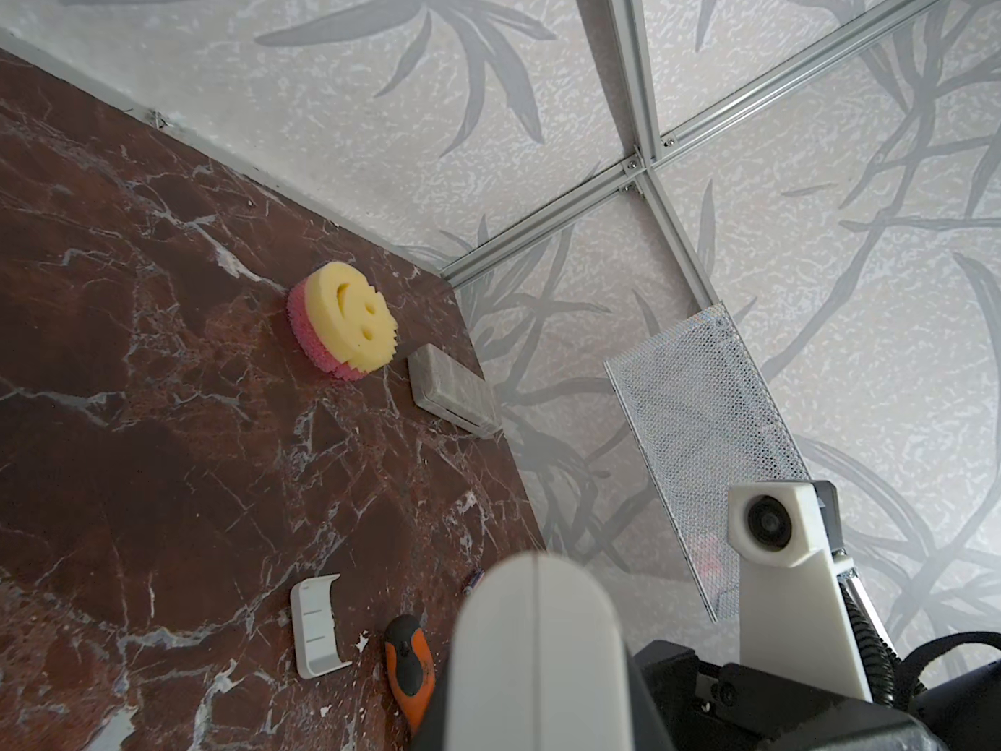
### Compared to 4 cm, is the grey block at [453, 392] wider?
Yes

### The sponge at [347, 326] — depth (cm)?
Depth: 43.2 cm.

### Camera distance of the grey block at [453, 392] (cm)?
That's 58.4 cm.

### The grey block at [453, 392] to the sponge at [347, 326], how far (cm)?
That's roughly 17.8 cm.

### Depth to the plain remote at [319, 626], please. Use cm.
I'd say 32.2 cm.

